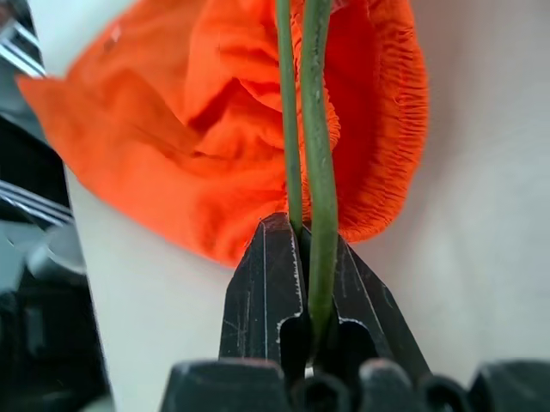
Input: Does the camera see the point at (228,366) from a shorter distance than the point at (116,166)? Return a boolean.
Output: True
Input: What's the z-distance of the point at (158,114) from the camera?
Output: 19.9 cm.
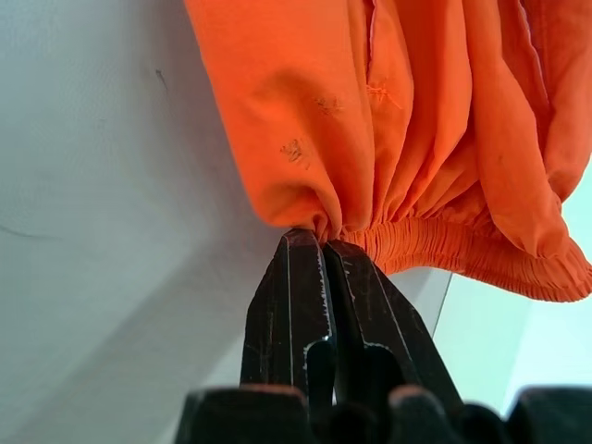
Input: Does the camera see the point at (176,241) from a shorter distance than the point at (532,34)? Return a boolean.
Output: True
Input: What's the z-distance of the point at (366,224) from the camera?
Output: 10.2 cm.
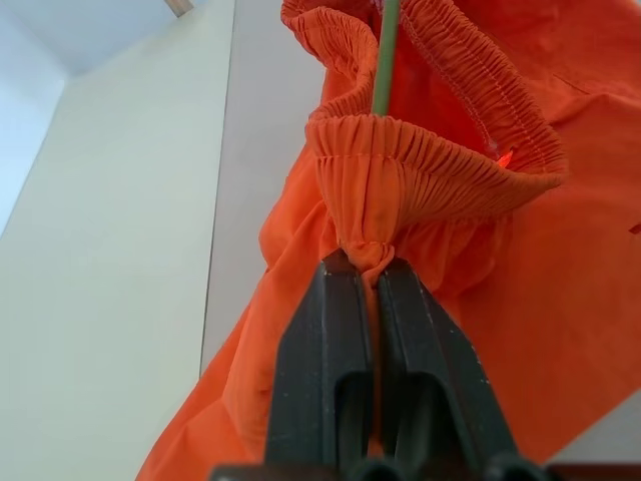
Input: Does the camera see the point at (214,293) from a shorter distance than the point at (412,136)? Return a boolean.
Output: False
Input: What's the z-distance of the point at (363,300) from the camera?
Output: 7.1 cm.
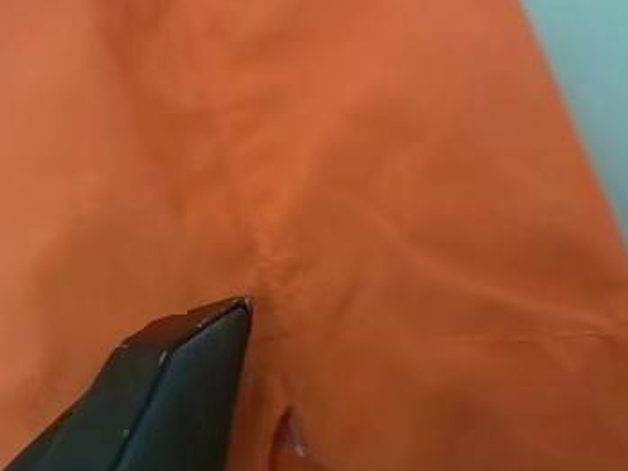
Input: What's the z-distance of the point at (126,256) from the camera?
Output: 10.3 cm.
